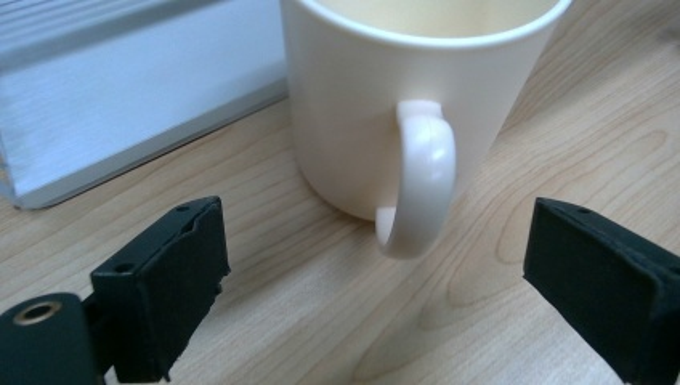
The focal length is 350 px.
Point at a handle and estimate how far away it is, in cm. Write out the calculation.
Position in the image: (409, 223)
Edges: (403, 257), (435, 103)
Span in pixels = √((435 - 403)² + (257 - 103)²) = 157 px
Real span ≈ 4.2 cm
Distance from the camera = focal length · real span / span in pixels = 350 · 4.2 / 157 = 9.4 cm
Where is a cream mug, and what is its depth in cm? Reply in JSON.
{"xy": [409, 68], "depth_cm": 8.1}
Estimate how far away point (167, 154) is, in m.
0.170
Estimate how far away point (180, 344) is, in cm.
7.4
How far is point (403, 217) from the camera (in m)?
0.085
